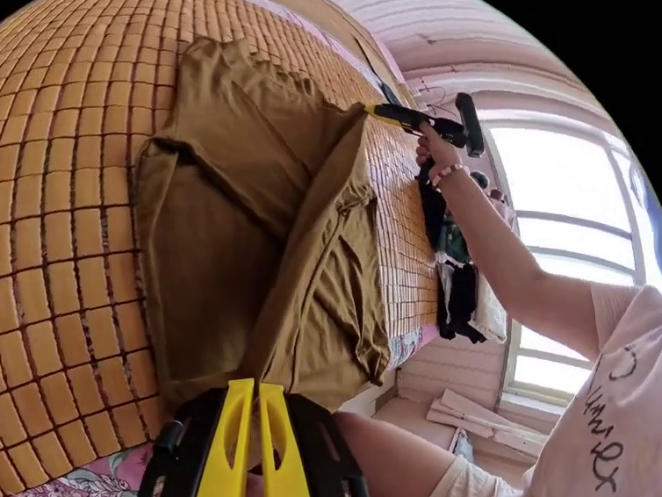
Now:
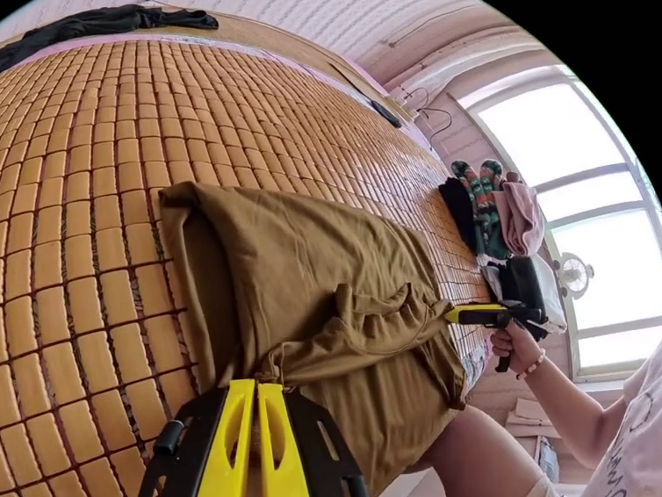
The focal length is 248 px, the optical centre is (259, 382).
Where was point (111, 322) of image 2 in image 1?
[80, 254]
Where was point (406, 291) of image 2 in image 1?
[352, 266]
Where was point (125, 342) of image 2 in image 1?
[90, 273]
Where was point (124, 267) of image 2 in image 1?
[97, 205]
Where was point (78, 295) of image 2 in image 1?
[53, 227]
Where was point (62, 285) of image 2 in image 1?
[40, 217]
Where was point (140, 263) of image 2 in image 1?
[112, 204]
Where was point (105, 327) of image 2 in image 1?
[74, 258]
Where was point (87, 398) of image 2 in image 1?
[51, 319]
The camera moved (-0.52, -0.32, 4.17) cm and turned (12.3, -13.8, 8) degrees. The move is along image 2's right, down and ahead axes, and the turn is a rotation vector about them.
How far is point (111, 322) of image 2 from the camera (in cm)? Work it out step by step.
In image 1: (80, 254)
Lens distortion: too large to triangulate
Depth by eye ≈ 15.5 cm
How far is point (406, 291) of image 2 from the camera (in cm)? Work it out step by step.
In image 1: (352, 266)
Lens distortion: too large to triangulate
Depth by eye ≈ 29.8 cm
